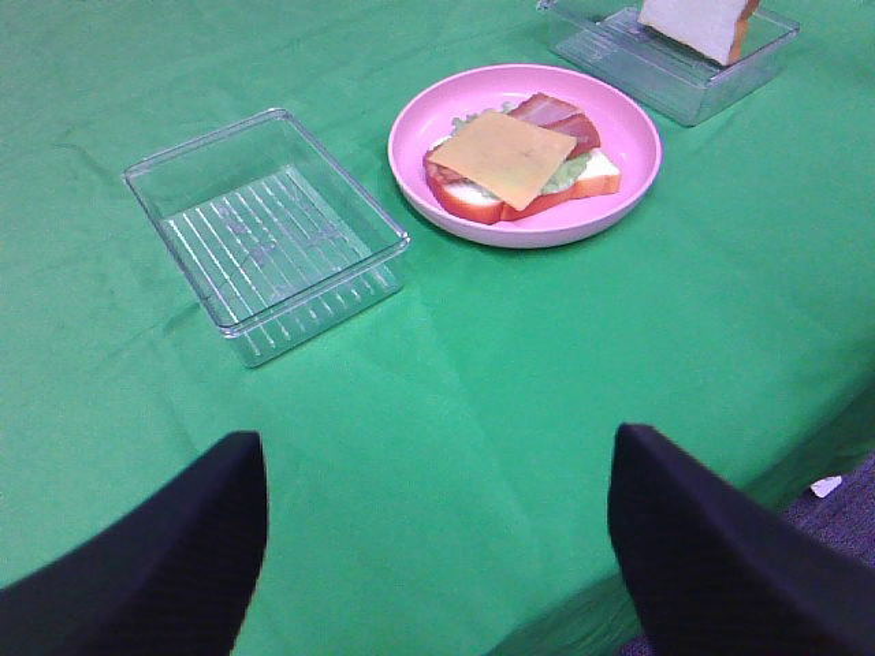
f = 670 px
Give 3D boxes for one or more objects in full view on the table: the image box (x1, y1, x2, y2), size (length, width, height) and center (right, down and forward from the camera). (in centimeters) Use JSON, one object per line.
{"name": "clear plastic basket", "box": [124, 109, 409, 366], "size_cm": [19.3, 13.1, 5.0], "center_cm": [-12.2, -7.3, 48.2]}

